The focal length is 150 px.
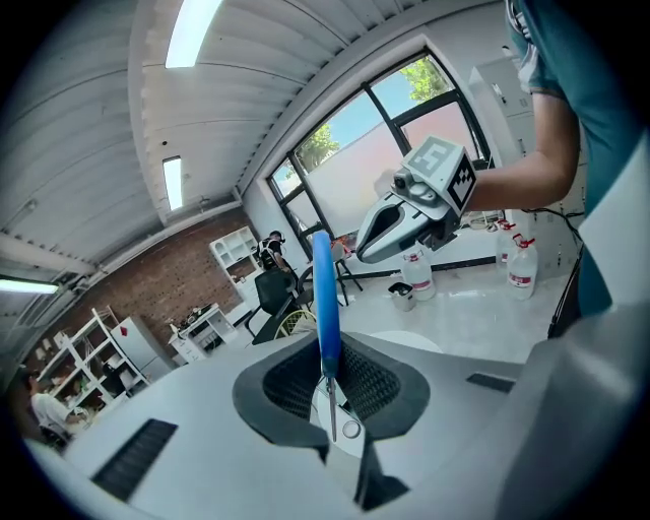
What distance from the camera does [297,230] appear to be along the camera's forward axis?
13.310ft

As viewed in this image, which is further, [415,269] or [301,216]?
[301,216]

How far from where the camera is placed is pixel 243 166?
306.1cm

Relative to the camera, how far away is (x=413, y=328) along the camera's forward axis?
1.487 metres

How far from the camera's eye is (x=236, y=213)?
13.661ft

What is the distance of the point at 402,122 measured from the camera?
1642 mm

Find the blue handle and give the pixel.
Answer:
(326, 295)

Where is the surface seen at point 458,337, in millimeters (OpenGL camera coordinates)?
(1233, -759, -1090)

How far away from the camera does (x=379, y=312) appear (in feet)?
6.541

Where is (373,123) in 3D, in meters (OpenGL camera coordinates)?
(0.706, 2.087, -1.886)

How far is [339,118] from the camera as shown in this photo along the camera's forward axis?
209.6cm

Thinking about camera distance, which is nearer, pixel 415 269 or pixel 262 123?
pixel 415 269

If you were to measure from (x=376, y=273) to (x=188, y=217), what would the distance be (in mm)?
4683

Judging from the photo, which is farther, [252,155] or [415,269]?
[252,155]

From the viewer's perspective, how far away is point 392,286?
1.943 metres

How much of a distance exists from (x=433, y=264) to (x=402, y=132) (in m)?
2.032

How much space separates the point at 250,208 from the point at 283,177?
4.904 feet

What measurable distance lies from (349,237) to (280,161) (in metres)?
2.413
